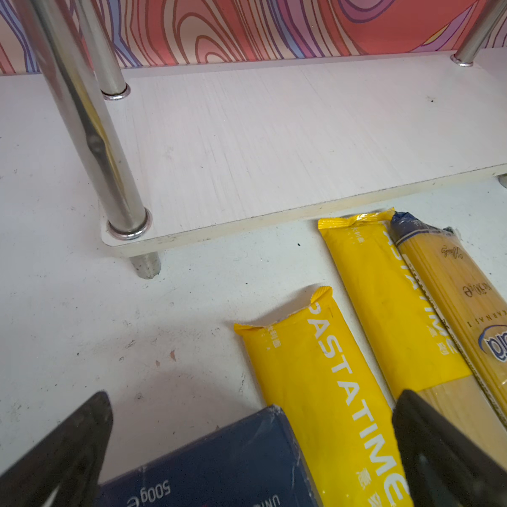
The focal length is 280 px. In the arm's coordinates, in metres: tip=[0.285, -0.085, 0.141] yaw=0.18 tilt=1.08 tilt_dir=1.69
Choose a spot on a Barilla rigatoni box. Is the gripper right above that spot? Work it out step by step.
Barilla rigatoni box: pixel (216, 465)
Where the gripper would land: (237, 428)
Error right in the picture ~ -0.010 m
Error up in the picture ~ -0.014 m
Picture right, in the arm's axes = (cos(yaw), sin(yaw)) = (cos(0.18), sin(0.18)) = (0.984, 0.179)
Picture up, in the arm's axes = (-sin(yaw), cos(yaw)) = (-0.179, 0.984)
Move = error right * picture right + error up * picture up = -0.010 * (0.984, 0.179) + (-0.014) * (-0.179, 0.984) = (-0.007, -0.016) m
Goal = tip + move = (0.285, -0.085) + (-0.007, -0.016) = (0.278, -0.101) m
Length of the move = sqrt((-0.007)**2 + (-0.016)**2) = 0.017 m
Lined up (within 0.02 m)? 0.017 < 0.02, so yes
